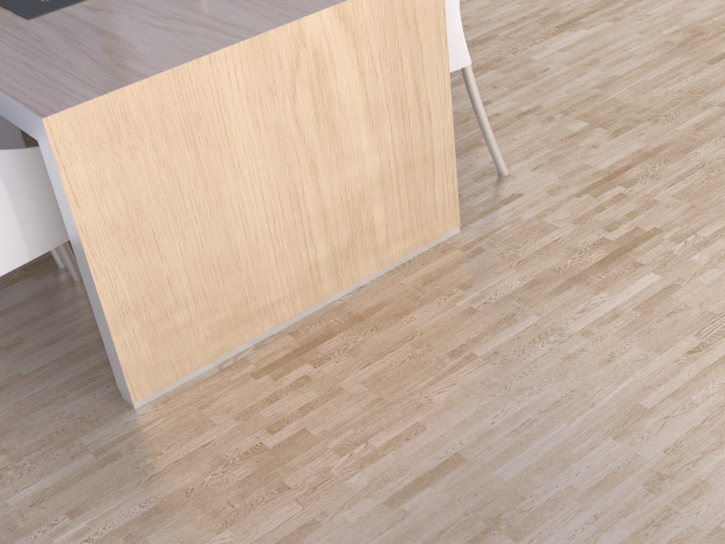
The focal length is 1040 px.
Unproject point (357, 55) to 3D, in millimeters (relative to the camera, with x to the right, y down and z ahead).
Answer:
(-12, -484, 2346)

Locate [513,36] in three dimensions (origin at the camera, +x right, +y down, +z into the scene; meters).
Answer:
(0.56, -0.87, 3.89)

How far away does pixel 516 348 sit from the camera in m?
2.35

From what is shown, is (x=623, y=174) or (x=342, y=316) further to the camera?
(x=623, y=174)

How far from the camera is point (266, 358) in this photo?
243cm

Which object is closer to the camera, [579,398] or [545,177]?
[579,398]

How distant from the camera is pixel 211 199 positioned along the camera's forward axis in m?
2.24

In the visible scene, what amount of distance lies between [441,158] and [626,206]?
545 mm

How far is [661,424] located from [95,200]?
122 cm

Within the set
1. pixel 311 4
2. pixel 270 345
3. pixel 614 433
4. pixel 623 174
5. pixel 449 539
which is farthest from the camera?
pixel 623 174

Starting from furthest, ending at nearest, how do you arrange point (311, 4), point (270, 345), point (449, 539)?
point (270, 345), point (311, 4), point (449, 539)

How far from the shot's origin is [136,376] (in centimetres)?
229

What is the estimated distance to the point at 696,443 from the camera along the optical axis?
2037 mm

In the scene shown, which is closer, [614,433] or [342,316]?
[614,433]

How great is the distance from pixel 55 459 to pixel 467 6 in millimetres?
2711

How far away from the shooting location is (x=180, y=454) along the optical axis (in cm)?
218

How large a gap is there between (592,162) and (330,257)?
0.94 metres

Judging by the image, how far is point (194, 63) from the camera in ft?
6.86

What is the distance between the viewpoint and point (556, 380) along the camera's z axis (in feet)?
7.36

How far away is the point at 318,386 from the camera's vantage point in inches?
91.2

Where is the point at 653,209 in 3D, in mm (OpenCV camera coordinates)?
(770, -163, 2776)

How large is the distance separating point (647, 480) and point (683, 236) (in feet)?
2.88

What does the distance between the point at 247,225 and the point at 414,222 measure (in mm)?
519
